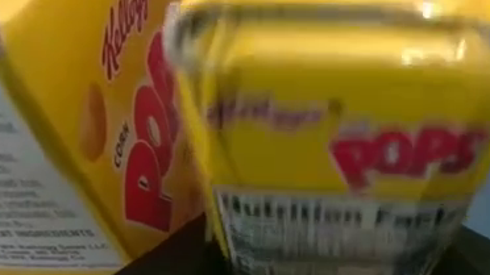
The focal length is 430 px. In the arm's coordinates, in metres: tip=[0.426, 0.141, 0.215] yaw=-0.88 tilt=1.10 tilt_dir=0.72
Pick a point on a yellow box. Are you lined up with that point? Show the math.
Yellow box: pixel (361, 150)
Going straight down, the gripper lands at: (318, 215)
Offset right in the picture ≈ 0.003 m
Offset up in the picture ≈ -0.027 m (measured in the arm's xy plane; from this camera angle, the point appears above the landing spot)
Picture right, in the arm's axes = (cos(yaw), sin(yaw)) = (cos(-0.88), sin(-0.88)) = (0.637, -0.771)
Picture up, in the arm's axes = (-sin(yaw), cos(yaw)) = (0.771, 0.637)
Move = offset right × picture right + offset up × picture up = 0.003 × (0.637, -0.771) + (-0.027) × (0.771, 0.637) = (-0.019, -0.020) m
Target = tip + move = (0.426, 0.141) + (-0.019, -0.020) = (0.407, 0.121) m
Length of the move = √((-0.019)² + (-0.020)²) = 0.028 m
Lined up (within 0.02 m)? 0.028 ≥ 0.02, so no
